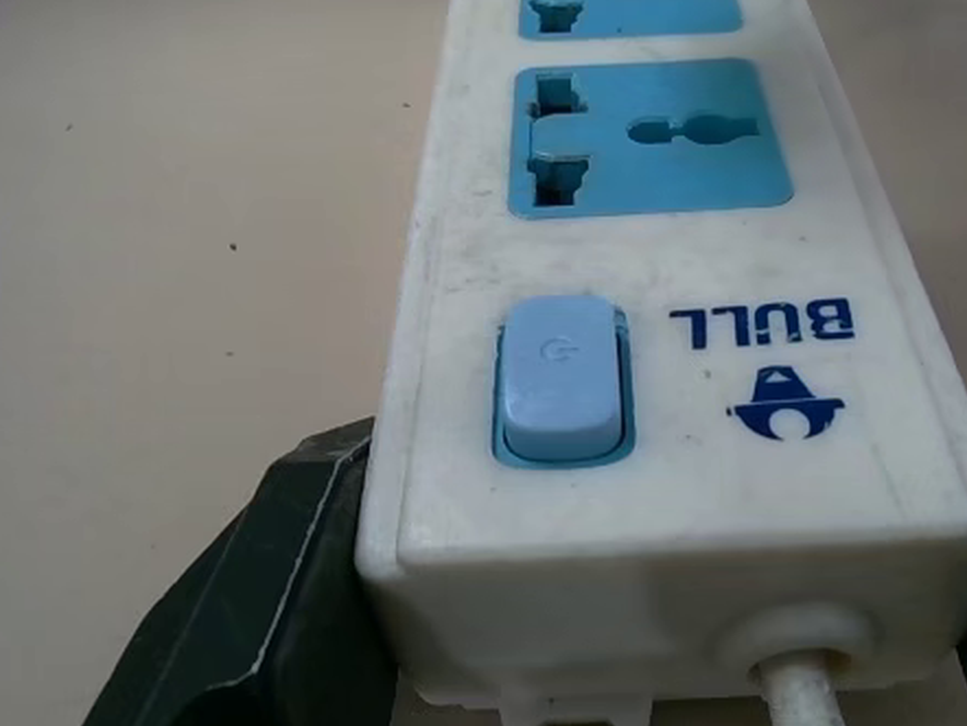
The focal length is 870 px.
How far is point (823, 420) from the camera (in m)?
0.074
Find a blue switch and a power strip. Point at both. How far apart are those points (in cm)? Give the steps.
Blue switch: pixel (558, 399), depth: about 7.3 cm
Power strip: pixel (681, 453), depth: about 7.3 cm
Offset in the image plane: about 1.1 cm
Depth offset = 7.3 - 7.3 = 0.0 cm
Straight-line distance = sqrt(offset in the image plane^2 + depth offset^2) = sqrt(1.1^2 + 0.0^2) = 1.1 cm
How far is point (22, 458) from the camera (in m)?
0.115
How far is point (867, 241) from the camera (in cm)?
8.9
